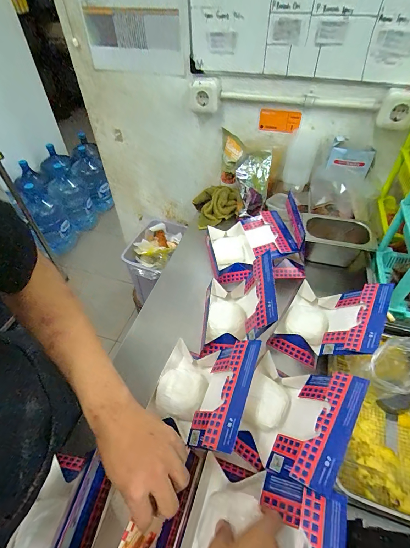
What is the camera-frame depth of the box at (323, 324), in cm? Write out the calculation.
Opposite edges: (275, 329), (384, 328)
True size parallel to the image plane ~ 22.6 cm
Size in the image = sqrt((384 - 275)**2 + (329 - 328)**2) = 109 px
Focal length ~ 280 px
Depth = focal length * true size / size in the image = 280 * 22.6 / 109 = 58.1 cm
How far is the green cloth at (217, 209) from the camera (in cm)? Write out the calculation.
Opposite edges: (195, 208), (240, 197)
True size parallel to the image plane ~ 14.6 cm
Size in the image = sqrt((240 - 195)**2 + (208 - 197)**2) = 46 px
Depth = focal length * true size / size in the image = 280 * 14.6 / 46 = 88.9 cm
